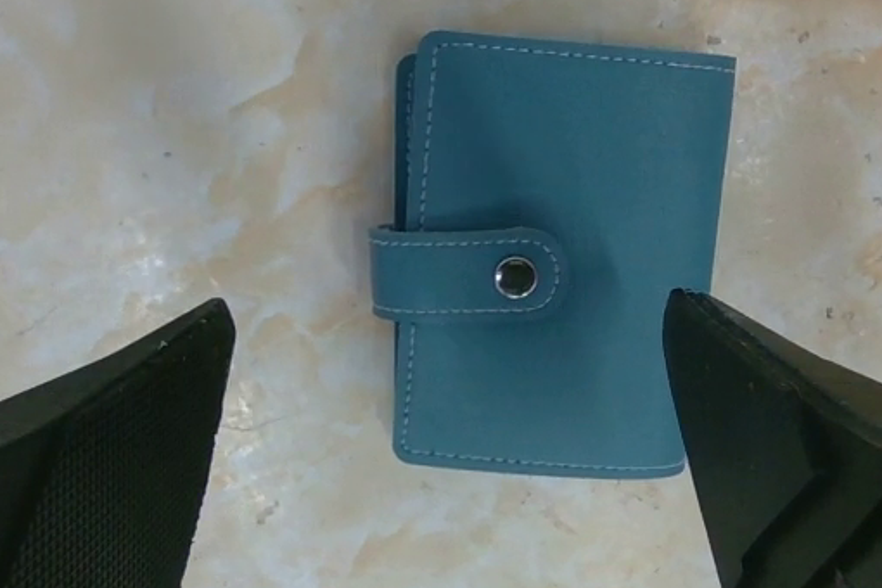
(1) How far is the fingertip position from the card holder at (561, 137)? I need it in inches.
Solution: My estimate: 1.9in.
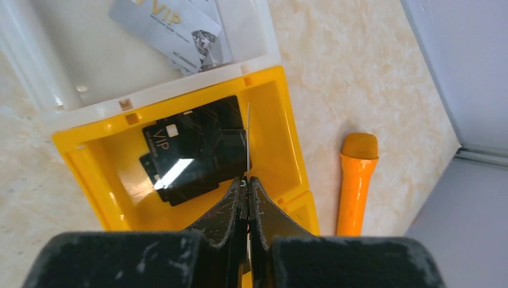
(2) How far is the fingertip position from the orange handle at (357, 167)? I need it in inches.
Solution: My estimate: 9.2in.
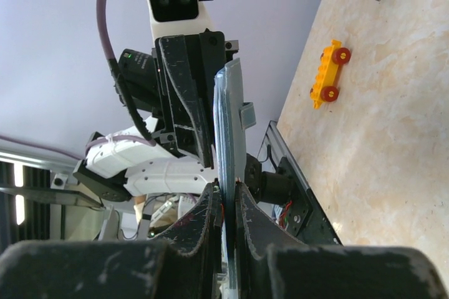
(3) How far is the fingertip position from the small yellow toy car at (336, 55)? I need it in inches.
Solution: My estimate: 15.2in.
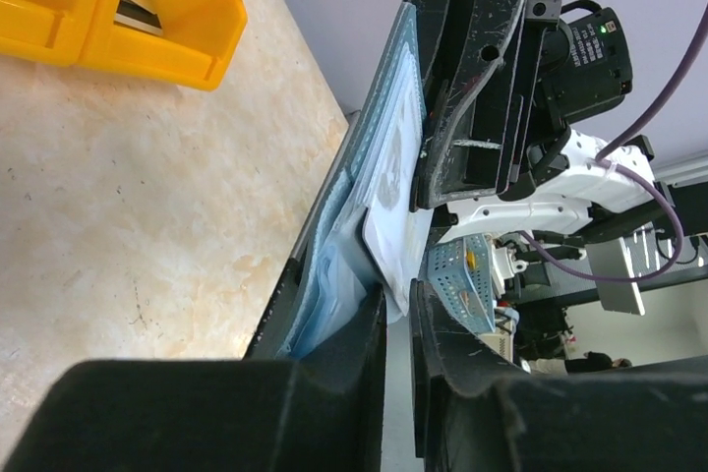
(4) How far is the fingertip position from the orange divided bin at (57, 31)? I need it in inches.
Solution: My estimate: 9.3in.
